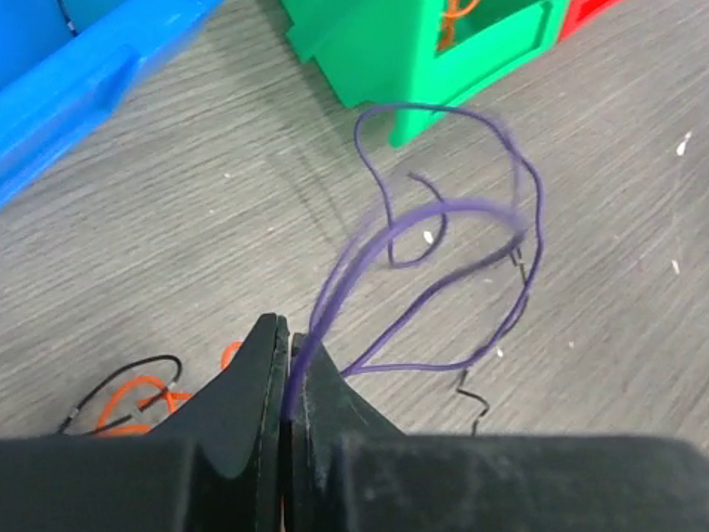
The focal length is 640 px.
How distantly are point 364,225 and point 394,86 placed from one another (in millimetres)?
58

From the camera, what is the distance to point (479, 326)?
0.294m

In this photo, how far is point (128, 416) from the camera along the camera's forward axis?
19.9 cm

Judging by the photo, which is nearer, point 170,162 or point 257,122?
point 170,162

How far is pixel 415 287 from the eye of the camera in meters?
0.278

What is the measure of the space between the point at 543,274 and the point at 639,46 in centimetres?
19.8

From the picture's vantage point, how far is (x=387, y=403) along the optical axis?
25.7 centimetres

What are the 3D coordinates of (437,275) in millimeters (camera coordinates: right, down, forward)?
(36, 4, 286)

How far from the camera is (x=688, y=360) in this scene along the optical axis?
0.376 meters

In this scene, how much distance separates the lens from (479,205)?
0.311m

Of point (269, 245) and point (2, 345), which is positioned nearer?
point (2, 345)

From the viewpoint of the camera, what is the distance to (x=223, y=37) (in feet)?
0.826

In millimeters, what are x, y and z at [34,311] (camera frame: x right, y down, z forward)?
(-99, 14, 191)

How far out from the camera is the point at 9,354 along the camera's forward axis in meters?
0.184

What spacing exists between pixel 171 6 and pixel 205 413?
0.133 metres

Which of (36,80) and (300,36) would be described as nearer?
(36,80)

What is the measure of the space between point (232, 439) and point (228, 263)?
156mm

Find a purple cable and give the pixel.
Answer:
(445, 211)
